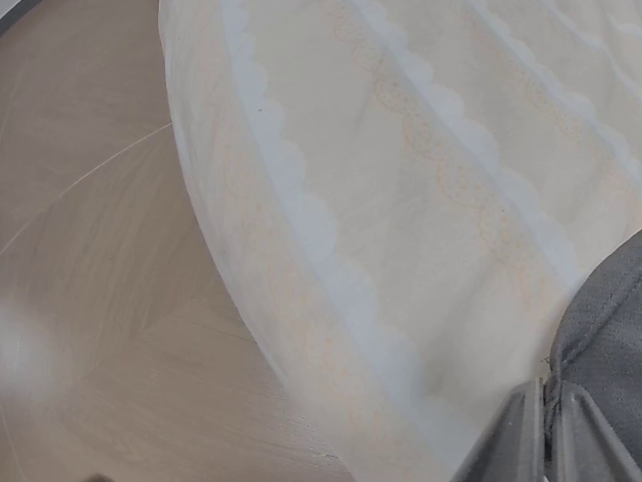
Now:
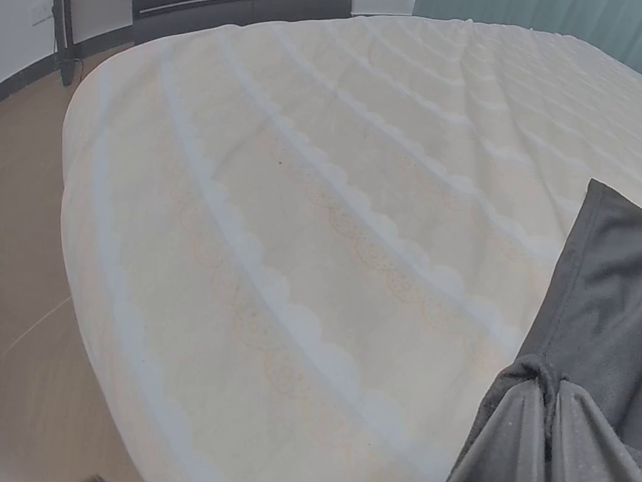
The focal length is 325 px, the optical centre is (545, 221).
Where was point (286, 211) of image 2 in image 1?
[430, 16]
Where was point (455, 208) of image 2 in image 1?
[586, 55]
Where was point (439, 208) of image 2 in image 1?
[572, 51]
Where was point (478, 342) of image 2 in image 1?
[606, 160]
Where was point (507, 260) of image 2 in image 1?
[632, 108]
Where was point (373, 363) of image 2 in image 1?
[512, 147]
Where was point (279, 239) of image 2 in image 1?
[423, 33]
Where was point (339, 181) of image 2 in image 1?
[480, 6]
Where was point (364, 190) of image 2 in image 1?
[503, 18]
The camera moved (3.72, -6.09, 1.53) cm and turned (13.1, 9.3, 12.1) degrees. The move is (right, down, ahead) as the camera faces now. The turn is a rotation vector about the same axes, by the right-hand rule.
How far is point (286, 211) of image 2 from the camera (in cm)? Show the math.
In image 1: (430, 16)
Lens distortion: too large to triangulate
Depth: about 16.9 cm
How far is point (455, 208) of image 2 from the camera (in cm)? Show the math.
In image 1: (586, 55)
Lens distortion: too large to triangulate
Depth: about 23.6 cm
